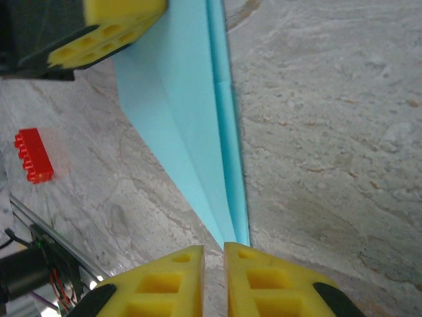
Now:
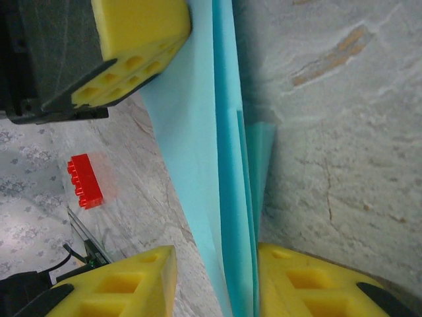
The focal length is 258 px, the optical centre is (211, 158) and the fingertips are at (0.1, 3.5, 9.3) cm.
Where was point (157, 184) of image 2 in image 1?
[111, 142]
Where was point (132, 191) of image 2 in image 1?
[86, 155]
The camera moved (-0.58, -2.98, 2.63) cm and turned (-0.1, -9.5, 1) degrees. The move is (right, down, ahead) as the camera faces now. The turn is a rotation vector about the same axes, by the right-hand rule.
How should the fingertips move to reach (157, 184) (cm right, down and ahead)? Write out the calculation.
In image 1: (111, 142)
Lens distortion: small
With the camera's turn undone = (111, 142) rotated by (0.1, 9.5, -1) degrees = (157, 144)
Parallax in y = 144 − 184 = -40 px
Pixels from centre = 144 − 158 = -14 px
Depth = (focal length × move down − pixels from centre × move ahead) / parallax = (258 × (-2.98) − (-14) × 2.63) / (-40) = (-768.84 − (-36.82)) / (-40) = -732.02 / (-40) = 18.3 cm
Right of the camera = (x − centre x) × depth / focal length = (157 − 211) × 18.3 / 258 = -3.8 cm
Down from the camera = (y − centre y) × depth / focal length = (184 − 158) × 18.3 / 258 = 1.8 cm
From the fingertips = (right, down, depth) − fingertips = (-3.8, 1.8, 18.3) − (0.1, 3.5, 9.3) = (-3.9, -1.7, 9.0) cm
Would closing now pinch that exact spot? no
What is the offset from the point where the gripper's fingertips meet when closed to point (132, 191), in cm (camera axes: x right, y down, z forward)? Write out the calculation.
In image 1: (86, 155)
Lens distortion: small
With the camera's turn undone = (86, 155) rotated by (0.1, 9.5, -1) degrees = (135, 156)
Parallax in y = 156 − 191 = -35 px
Pixels from centre = 156 − 158 = -2 px
Depth = (focal length × move down − pixels from centre × move ahead) / parallax = (258 × (-2.98) − (-2) × 2.63) / (-35) = (-768.84 − (-5.26)) / (-35) = -763.58 / (-35) = 21.8 cm
Right of the camera = (x − centre x) × depth / focal length = (132 − 211) × 21.8 / 258 = -6.7 cm
Down from the camera = (y − centre y) × depth / focal length = (191 − 158) × 21.8 / 258 = 2.8 cm
From the fingertips = (right, down, depth) − fingertips = (-6.7, 2.8, 21.8) − (0.1, 3.5, 9.3) = (-6.8, -0.7, 12.5) cm
Would closing now pinch that exact spot? no
